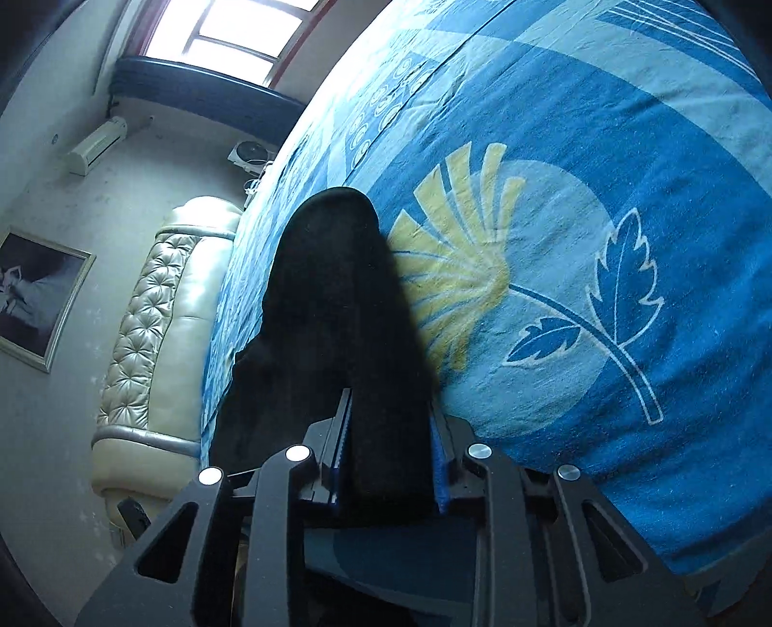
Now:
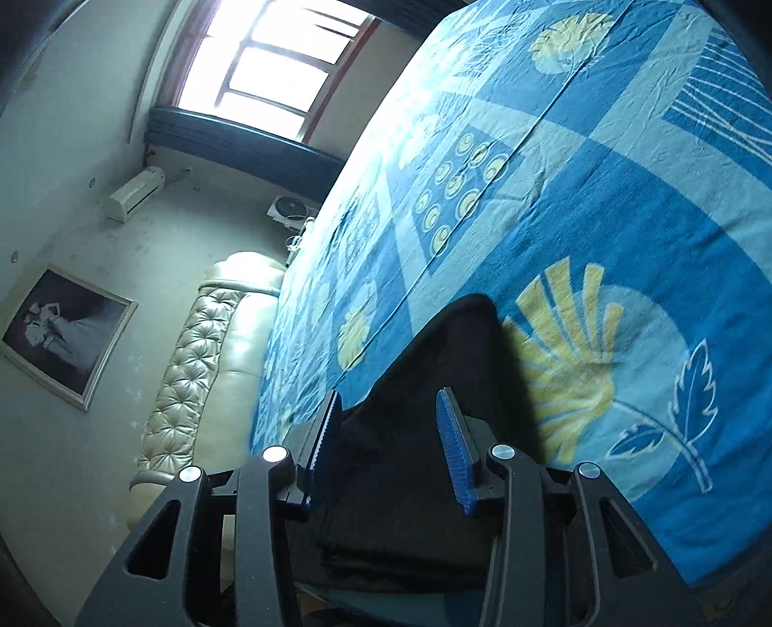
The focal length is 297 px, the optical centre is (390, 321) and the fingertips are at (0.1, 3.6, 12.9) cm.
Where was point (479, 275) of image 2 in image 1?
[385, 175]
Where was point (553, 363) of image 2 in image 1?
[444, 250]
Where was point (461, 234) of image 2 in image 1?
[378, 143]
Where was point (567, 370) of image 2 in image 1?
[458, 255]
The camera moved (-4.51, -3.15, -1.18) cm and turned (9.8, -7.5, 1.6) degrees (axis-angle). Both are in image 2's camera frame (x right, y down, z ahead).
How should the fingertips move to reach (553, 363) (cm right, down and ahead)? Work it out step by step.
Same point in image 1: (444, 250)
Lens distortion: too large to triangulate
Depth ~ 13.3 cm
Right of the camera ~ 8.3 cm
Down from the camera ~ 2.2 cm
Offset = (right, down, depth) - fingertips = (8.3, 2.2, 13.3) - (0.1, 3.6, 12.9) = (8.2, -1.4, 0.4) cm
Between the fingers? no
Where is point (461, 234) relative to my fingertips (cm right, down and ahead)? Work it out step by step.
Same point in image 1: (378, 143)
Lens distortion: too large to triangulate
Depth ~ 24.1 cm
Right of the camera ~ 6.1 cm
Down from the camera ~ -7.4 cm
Offset = (right, down, depth) - fingertips = (6.1, -7.4, 24.1) - (0.1, 3.6, 12.9) = (6.0, -11.0, 11.2) cm
Between the fingers? no
